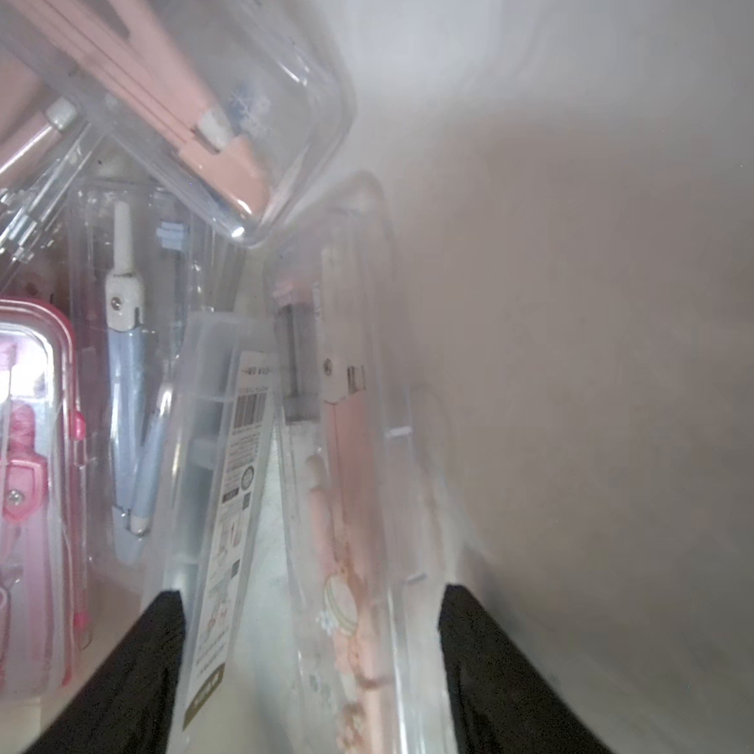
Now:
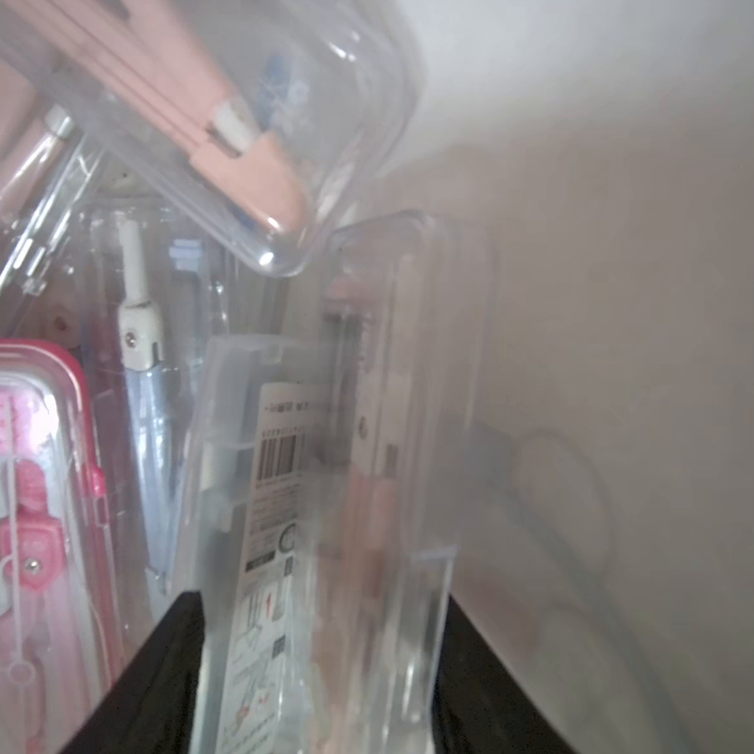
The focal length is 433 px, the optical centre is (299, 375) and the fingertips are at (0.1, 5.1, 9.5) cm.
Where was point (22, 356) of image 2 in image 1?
[25, 310]
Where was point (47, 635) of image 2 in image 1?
[20, 563]
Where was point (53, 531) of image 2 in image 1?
[38, 467]
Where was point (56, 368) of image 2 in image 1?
[53, 323]
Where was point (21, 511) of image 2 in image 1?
[11, 447]
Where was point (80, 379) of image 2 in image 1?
[72, 334]
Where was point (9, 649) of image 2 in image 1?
out of view
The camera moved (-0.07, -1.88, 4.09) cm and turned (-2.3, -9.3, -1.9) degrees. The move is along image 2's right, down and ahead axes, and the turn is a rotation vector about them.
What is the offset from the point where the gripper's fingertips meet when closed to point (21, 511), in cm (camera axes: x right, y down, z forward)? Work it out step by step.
Same point in image 1: (11, 447)
Lens distortion: small
With the camera's turn undone = (11, 447) rotated by (2.3, 9.3, 1.9) degrees = (103, 416)
Disparity in y = 416 − 511 = -95 px
Pixels from centre = 416 − 375 = 41 px
Depth = (focal length × move down − pixels from centre × move ahead) ÷ disparity = (433 × (-1.88) − 41 × 4.09) ÷ (-95) = (-814.04 − 167.69) ÷ (-95) = -981.73 ÷ (-95) = 10.3 cm
Right of the camera ≈ -6.6 cm
Down from the camera ≈ 3.0 cm
From the fingertips = (right, down, depth) − fingertips = (-6.6, 3.0, 10.3) − (0.1, 5.1, 9.5) = (-6.7, -2.1, 0.8) cm
Between the fingers? no
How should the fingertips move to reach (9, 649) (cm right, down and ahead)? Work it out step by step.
Same point in image 1: out of view, so can't triangulate
Depth by eye ≈ 11.3 cm
Right of the camera ≈ -7.6 cm
Down from the camera ≈ 6.7 cm
From the fingertips = (right, down, depth) − fingertips = (-7.6, 6.7, 11.3) − (0.1, 5.1, 9.5) = (-7.7, 1.6, 1.8) cm
Between the fingers? no
